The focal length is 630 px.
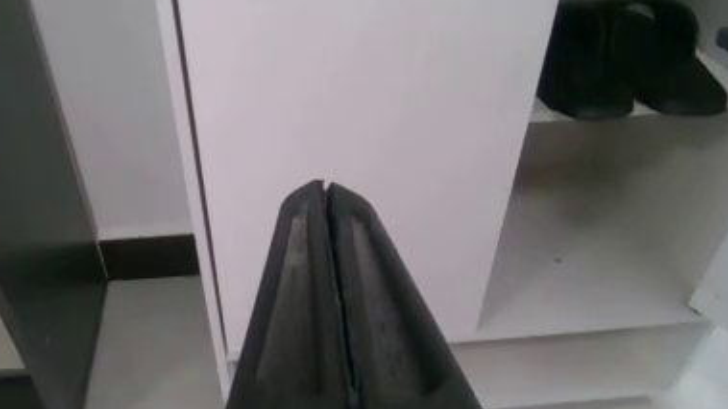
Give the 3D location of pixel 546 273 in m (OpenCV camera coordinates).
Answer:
(0.193, 0.076, 0.707)

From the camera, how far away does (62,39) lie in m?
0.667

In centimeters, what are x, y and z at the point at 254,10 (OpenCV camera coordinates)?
(-7.2, -12.7, 40.9)

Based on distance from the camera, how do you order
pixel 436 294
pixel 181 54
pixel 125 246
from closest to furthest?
pixel 181 54, pixel 436 294, pixel 125 246

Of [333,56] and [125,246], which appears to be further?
[125,246]

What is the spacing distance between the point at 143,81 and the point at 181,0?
0.345 m

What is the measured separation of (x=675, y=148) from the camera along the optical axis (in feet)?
2.273

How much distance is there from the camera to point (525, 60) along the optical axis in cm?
46.8

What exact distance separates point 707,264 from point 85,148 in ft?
2.288

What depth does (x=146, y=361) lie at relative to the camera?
0.753 meters

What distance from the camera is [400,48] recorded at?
44.4 cm

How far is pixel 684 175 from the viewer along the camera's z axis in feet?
2.236

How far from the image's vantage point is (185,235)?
2.771ft

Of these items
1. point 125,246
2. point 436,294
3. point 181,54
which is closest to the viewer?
point 181,54

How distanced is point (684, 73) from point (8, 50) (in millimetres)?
624

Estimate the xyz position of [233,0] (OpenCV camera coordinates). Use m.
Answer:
(-0.085, -0.132, 0.403)

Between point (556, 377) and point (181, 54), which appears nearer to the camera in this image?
point (181, 54)

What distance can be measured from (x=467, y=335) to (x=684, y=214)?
0.252m

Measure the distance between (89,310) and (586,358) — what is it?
0.601 meters

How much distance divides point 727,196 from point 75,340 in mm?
692

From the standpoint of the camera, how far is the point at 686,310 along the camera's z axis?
67.2 centimetres

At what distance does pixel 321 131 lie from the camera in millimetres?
474
